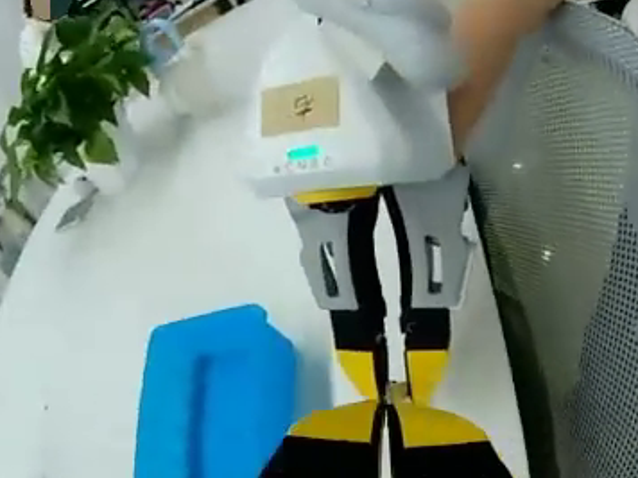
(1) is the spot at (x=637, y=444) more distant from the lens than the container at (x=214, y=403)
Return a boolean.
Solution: False
